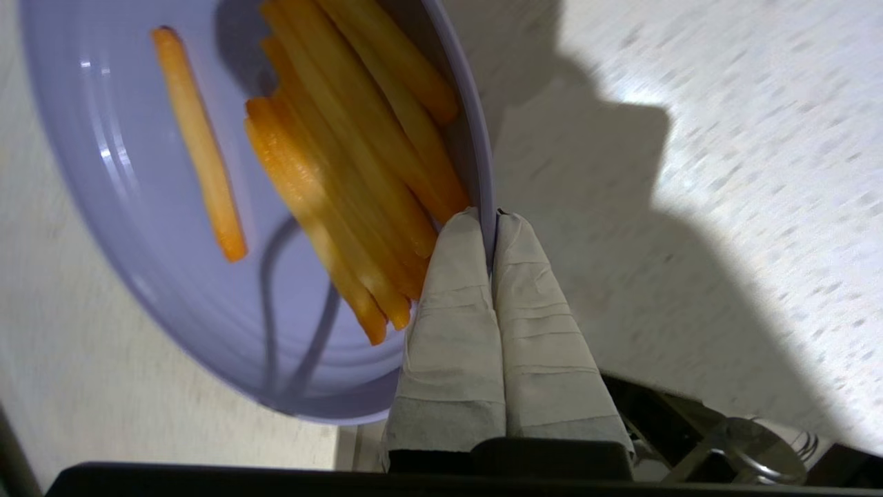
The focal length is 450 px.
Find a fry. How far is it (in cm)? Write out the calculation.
Location: (185, 99)
Edge pixels: (162, 27), (238, 259)
Size in the image = sqrt((238 - 162)**2 + (259 - 27)**2) = 244 px
Actual size ~ 9.4 cm
Depth = focal length * actual size / size in the image = 450 * 9.4 / 244 = 17.3 cm
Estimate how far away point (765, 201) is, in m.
0.15
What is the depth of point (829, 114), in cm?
13.7
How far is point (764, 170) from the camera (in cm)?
14.8
